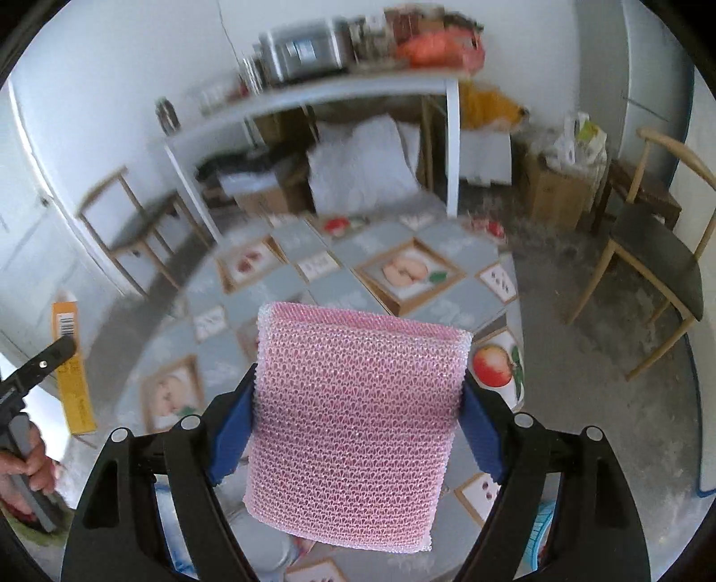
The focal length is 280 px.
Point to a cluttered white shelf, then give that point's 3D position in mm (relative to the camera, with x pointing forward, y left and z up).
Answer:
(316, 91), at (572, 99, 534)

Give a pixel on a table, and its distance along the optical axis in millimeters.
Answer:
[358, 286], 422 millimeters

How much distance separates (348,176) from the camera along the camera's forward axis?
3.916 feet

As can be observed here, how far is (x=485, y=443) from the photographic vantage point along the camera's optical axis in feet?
0.24

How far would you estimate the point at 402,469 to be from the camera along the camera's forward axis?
0.09 m

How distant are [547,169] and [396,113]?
2.740 feet

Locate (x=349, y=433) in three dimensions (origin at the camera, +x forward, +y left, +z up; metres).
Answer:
(0.097, 0.002, -0.053)

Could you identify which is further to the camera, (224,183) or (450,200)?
(224,183)

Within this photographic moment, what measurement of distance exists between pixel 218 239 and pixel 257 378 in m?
1.37

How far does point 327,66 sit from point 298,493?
871 mm

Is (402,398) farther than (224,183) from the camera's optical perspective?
No

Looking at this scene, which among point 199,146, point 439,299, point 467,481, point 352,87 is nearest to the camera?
point 467,481

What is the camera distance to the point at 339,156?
1128 millimetres

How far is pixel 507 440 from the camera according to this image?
0.07 m

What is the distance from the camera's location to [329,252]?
491 millimetres

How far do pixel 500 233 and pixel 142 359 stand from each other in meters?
0.72

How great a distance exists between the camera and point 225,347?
1.274ft

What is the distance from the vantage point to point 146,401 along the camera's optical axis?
0.34m

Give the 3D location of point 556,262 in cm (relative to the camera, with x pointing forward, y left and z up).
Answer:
(95.4, -87.4, 14.6)
